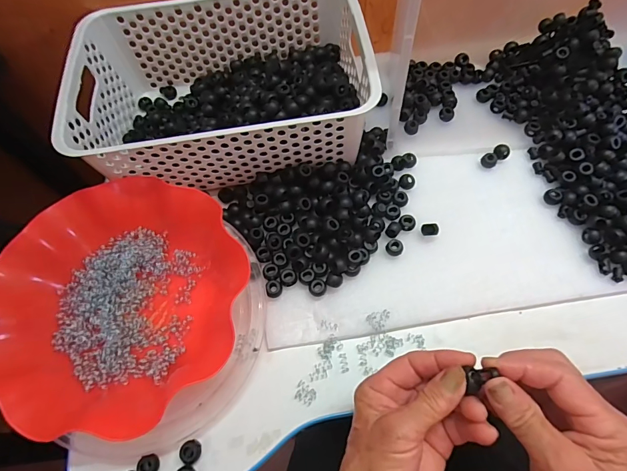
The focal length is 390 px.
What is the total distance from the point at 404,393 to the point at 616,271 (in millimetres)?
264

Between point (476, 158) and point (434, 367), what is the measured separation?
273mm

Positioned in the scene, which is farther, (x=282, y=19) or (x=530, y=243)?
(x=282, y=19)

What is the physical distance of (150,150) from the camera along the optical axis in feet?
1.20

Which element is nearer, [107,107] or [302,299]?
[302,299]

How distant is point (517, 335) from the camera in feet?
1.27

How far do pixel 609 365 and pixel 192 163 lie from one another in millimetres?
448

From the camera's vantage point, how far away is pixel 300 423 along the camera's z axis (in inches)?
13.76

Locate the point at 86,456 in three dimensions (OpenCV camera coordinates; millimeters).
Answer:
(-197, 192, 343)

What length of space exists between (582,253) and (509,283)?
88mm

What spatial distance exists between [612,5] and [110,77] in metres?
0.61

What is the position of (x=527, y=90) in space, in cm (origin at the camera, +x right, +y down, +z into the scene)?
(26.6, -18.0, 47.2)

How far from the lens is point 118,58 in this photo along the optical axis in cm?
47.2

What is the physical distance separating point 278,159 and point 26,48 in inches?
13.37

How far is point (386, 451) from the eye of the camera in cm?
25.4

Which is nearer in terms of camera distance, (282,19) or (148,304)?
(148,304)

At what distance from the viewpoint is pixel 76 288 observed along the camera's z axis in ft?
1.27

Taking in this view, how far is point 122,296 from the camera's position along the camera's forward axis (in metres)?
0.39

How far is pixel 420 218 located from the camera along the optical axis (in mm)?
418

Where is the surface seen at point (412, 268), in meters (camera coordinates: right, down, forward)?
(0.103, 0.034, 0.399)

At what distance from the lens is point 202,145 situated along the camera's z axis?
36.1 cm
